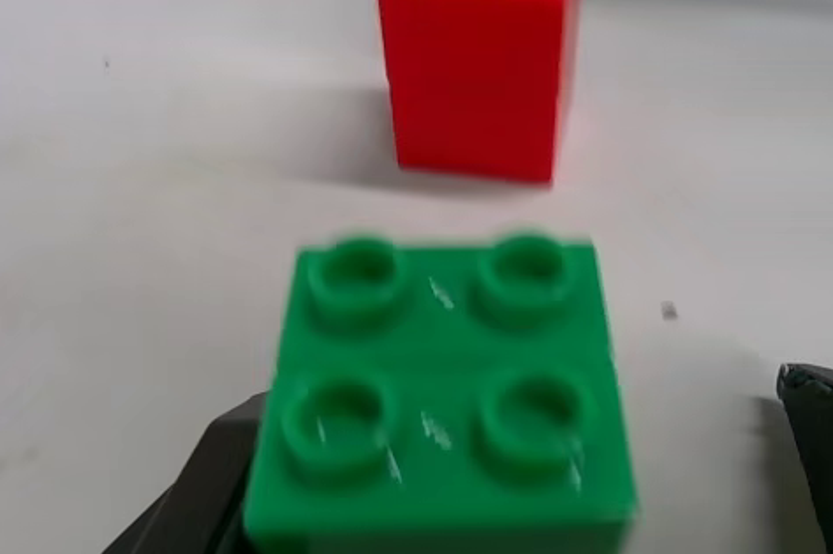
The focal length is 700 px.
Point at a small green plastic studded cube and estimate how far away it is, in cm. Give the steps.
Position in the image: (441, 505)
Edges: (258, 448), (626, 440)
Size in the image = √((626 − 258)² + (448 − 440)²) = 368 px
True size ≈ 3.3 cm
Distance from the camera = focal length × true size / size in the image = 700 × 3.3 / 368 = 6.3 cm
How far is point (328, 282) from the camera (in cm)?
7.2
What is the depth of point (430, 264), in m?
0.075
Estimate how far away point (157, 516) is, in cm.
6.8
